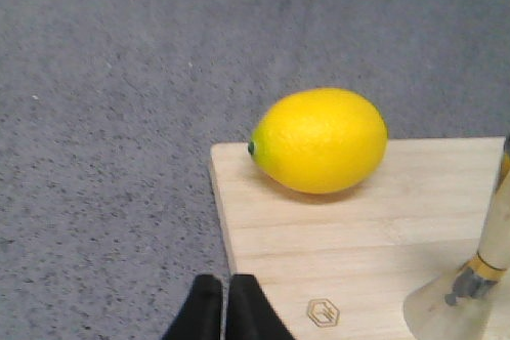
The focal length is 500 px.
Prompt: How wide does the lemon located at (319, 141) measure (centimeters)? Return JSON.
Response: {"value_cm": 7.2}

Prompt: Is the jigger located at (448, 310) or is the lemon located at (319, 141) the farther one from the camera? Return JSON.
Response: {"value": "lemon"}

